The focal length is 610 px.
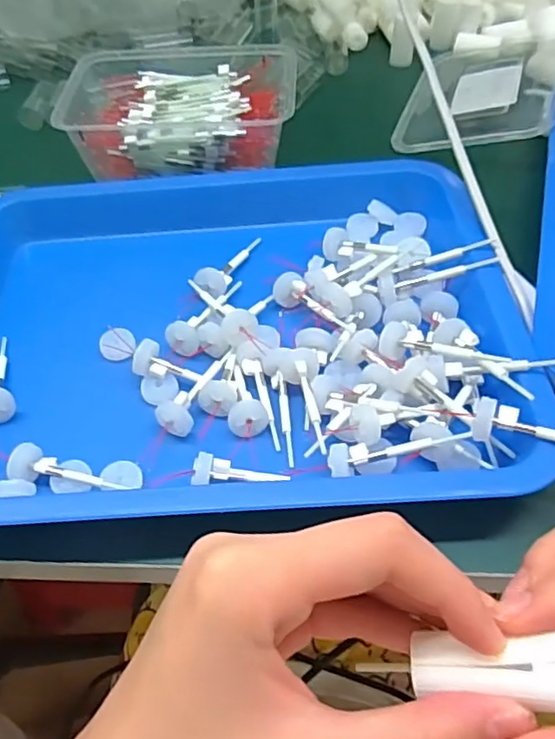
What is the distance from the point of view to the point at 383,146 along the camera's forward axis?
50.5cm

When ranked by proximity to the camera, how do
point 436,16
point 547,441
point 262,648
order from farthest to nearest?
point 436,16 > point 547,441 > point 262,648

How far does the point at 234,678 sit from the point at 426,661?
0.056 m

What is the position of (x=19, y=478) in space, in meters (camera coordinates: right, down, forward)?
(-0.128, 0.054, 0.294)

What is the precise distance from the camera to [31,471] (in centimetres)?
30.0

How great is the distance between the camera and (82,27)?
1.953 feet

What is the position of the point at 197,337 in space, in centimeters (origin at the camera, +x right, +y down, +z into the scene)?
(-4.7, -1.8, 35.7)

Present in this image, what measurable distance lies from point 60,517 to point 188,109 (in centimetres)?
32.6

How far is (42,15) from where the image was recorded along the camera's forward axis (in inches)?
22.96

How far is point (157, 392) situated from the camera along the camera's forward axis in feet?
1.110

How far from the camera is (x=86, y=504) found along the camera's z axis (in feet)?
0.964

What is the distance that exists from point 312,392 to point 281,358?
0.027 meters

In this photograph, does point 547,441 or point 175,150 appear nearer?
point 547,441

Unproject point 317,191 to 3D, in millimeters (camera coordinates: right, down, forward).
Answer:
(28, -129, 458)

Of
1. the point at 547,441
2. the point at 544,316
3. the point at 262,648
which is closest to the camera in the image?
the point at 262,648

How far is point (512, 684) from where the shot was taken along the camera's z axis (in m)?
0.156

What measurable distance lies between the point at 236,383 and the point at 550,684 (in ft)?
0.713

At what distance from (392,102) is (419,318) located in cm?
27.5

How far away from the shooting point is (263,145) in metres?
0.449

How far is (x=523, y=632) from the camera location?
0.159m

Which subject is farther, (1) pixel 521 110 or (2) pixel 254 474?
(1) pixel 521 110

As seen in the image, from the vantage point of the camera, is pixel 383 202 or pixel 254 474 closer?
pixel 254 474

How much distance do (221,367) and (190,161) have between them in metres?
0.189
